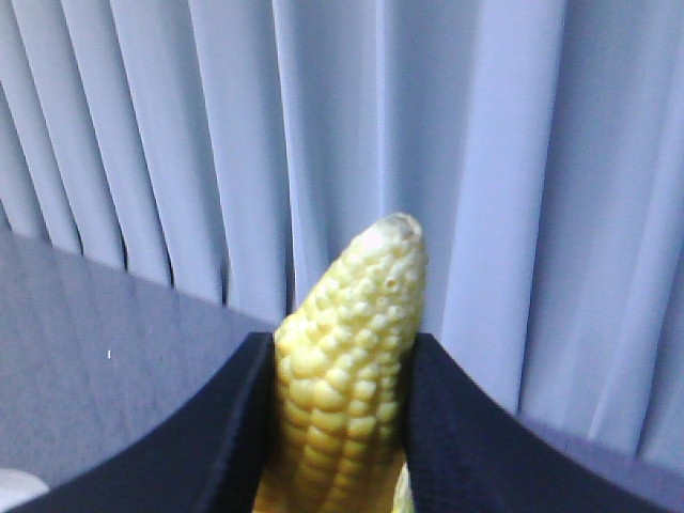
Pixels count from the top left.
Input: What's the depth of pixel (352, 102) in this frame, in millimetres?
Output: It's roughly 609 mm from the lens.
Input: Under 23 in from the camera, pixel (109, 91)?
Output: no
